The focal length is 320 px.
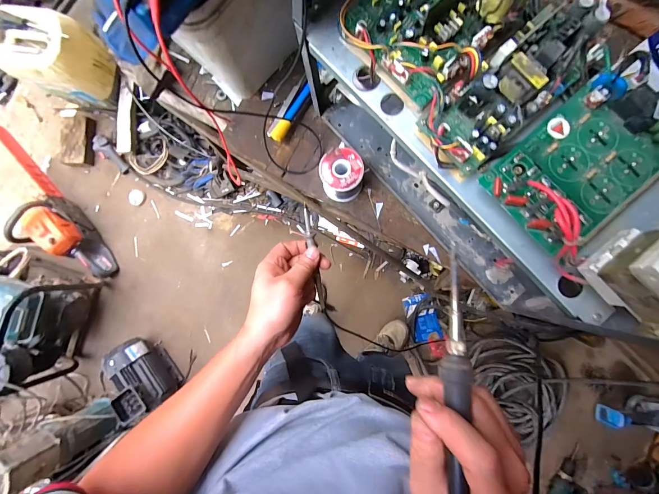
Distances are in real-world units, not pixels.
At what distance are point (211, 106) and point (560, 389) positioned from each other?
3.721 feet

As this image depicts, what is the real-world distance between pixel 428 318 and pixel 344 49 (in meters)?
0.978

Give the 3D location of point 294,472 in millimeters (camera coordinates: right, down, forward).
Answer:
(-30, 197, 278)

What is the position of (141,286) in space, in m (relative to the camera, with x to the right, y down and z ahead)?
(-0.712, 0.150, 1.204)

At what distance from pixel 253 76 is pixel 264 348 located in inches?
15.01

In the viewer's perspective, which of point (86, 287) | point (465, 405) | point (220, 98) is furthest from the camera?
point (86, 287)

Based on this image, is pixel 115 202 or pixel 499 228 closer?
pixel 499 228

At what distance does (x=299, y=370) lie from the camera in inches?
17.52

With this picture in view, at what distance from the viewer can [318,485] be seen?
26.9cm

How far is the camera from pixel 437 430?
0.631ft

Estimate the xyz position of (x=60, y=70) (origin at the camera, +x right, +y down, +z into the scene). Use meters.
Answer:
(-0.754, -0.495, 0.890)

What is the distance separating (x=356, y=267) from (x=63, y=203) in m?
1.079

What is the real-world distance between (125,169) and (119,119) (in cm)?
17.6

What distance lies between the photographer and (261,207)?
3.912ft

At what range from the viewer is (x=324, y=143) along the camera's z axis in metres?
0.493

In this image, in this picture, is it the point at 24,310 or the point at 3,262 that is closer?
the point at 24,310

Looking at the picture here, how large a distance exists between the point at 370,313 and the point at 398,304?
109mm

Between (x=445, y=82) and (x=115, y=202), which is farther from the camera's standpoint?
(x=115, y=202)

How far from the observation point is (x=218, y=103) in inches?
19.84

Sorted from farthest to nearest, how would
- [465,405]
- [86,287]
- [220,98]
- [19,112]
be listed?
[19,112] → [86,287] → [220,98] → [465,405]

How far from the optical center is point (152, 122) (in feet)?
3.487

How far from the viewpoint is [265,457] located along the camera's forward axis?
11.85 inches

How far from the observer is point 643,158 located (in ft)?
0.918
